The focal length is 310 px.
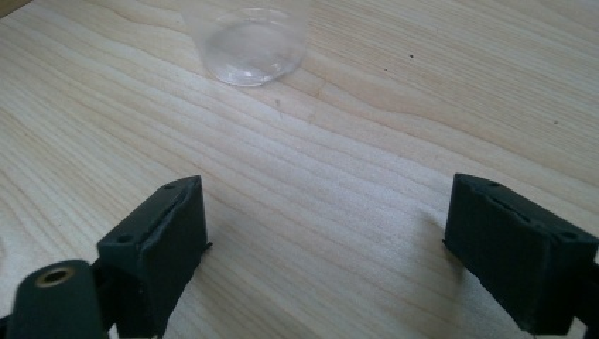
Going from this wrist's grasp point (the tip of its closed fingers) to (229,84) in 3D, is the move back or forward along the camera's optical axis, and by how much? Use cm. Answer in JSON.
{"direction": "forward", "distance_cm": 2.3}

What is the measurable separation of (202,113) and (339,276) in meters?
0.083

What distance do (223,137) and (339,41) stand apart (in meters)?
0.075

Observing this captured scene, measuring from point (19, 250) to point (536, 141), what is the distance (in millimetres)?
190

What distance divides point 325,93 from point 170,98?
6.7 centimetres

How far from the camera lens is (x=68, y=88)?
0.135 meters

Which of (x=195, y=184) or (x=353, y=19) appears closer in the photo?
(x=195, y=184)

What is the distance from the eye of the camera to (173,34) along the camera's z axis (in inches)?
5.97

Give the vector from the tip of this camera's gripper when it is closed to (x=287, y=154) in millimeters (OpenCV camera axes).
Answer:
(-13, -12, 5)

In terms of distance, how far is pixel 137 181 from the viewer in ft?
0.368

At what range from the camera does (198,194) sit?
0.082 m

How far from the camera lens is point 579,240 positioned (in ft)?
0.181

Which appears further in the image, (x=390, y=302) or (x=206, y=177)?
(x=206, y=177)

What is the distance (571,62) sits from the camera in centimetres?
14.0

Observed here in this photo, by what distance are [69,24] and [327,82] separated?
0.445ft

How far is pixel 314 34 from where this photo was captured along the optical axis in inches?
5.94

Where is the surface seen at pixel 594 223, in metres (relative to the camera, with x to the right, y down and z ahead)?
(0.100, 0.018, 0.103)

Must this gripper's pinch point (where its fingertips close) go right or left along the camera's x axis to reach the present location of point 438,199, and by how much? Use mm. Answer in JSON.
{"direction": "right", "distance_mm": 40}

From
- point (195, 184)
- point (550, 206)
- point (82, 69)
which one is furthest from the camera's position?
point (82, 69)

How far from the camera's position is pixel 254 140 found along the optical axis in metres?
0.121

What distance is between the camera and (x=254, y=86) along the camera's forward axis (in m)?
0.134

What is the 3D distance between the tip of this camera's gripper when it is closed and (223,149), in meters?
0.041

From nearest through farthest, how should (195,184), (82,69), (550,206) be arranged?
(195,184)
(550,206)
(82,69)

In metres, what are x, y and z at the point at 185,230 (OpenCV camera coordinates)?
(-0.027, 0.015, 0.073)

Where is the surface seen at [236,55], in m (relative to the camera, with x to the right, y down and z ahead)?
(-0.028, -0.052, 0.140)

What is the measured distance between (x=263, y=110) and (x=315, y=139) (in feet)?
0.084

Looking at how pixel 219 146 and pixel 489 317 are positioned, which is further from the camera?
pixel 219 146
